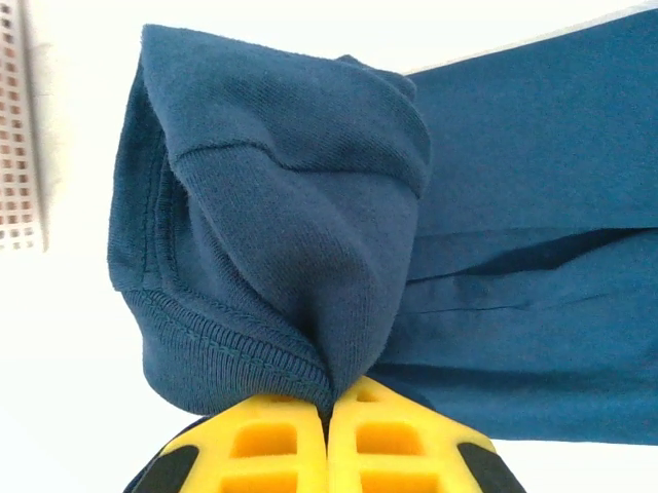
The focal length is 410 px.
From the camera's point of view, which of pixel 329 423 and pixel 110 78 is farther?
pixel 110 78

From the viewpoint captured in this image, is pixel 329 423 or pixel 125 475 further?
pixel 125 475

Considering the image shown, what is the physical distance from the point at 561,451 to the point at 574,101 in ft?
0.654

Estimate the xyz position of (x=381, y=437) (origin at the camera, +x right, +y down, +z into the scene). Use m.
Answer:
(0.010, 0.034, 0.072)

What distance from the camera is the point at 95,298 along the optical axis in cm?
33.6

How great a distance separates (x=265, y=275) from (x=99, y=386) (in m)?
0.343

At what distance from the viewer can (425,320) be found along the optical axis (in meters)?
0.243

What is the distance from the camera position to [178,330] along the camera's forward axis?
0.087 meters

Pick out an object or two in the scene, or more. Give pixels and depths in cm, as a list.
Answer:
- inside-out t-shirt (298, 235): 8.2 cm

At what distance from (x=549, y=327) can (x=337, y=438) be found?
0.658 ft

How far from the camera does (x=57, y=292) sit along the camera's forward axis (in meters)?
0.349

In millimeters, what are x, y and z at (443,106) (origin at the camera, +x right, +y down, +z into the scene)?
(68, -79, 225)

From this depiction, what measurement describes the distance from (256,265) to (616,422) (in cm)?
23.7

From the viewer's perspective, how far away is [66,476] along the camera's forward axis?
1.228 feet

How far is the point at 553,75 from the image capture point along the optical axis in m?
0.209

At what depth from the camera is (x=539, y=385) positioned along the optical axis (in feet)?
0.744

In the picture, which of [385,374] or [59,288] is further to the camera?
[59,288]

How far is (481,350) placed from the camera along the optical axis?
9.23 inches
